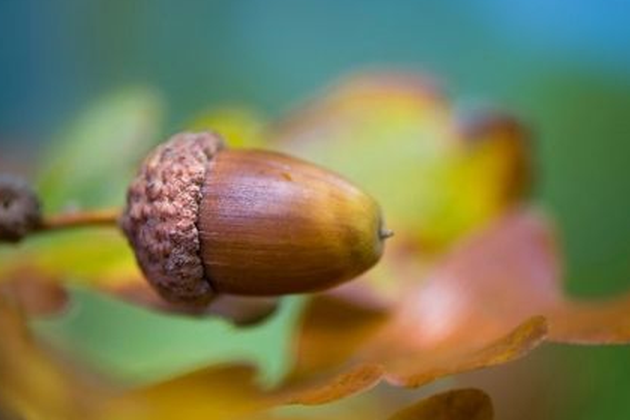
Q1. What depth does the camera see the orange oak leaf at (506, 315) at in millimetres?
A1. 192 mm

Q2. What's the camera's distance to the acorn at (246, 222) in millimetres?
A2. 174 mm

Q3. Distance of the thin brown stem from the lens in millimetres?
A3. 185 mm

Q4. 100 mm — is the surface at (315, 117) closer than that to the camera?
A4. no

